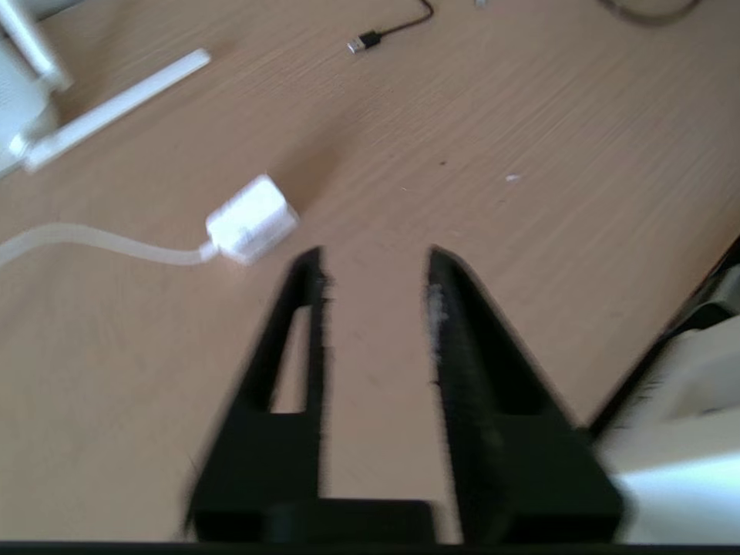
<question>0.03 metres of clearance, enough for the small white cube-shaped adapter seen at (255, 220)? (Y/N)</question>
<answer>N</answer>
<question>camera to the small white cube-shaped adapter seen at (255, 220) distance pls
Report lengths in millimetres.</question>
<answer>Depth: 369 millimetres.</answer>
